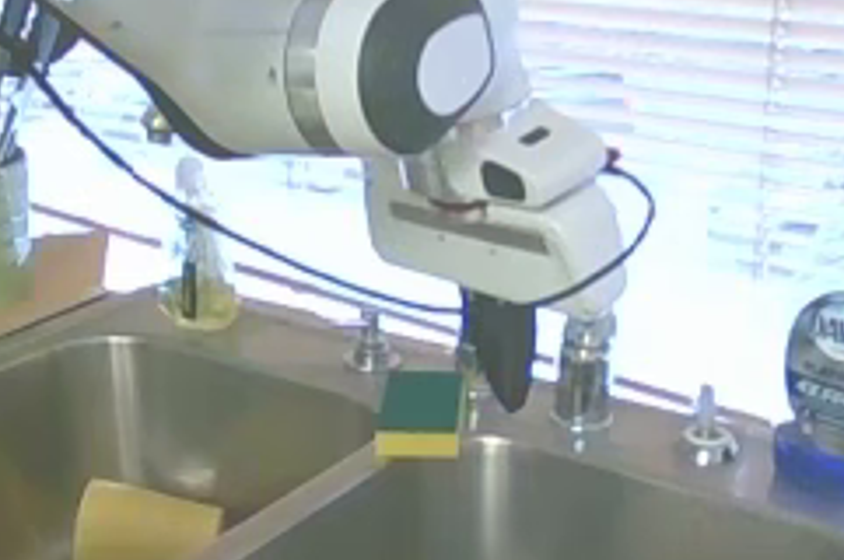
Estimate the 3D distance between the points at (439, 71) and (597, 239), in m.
0.151
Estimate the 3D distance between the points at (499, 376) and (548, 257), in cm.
13.4
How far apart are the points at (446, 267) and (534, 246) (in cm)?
8.9
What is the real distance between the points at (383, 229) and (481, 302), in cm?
8.8
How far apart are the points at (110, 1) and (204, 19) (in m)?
0.081
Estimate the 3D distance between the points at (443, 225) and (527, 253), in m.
0.076
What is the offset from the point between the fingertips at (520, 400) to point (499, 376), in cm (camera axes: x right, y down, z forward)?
-1.5, -1.6, -1.7
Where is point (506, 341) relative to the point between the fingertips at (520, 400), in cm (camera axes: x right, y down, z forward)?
-1.2, -3.9, -4.4
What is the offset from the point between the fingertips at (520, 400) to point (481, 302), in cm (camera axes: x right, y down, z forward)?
-2.8, -6.4, -4.5
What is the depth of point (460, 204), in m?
0.838
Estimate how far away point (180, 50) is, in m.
0.729
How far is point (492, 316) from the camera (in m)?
0.900
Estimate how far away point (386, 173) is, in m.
0.893
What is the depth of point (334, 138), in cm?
72.0
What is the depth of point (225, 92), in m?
0.738
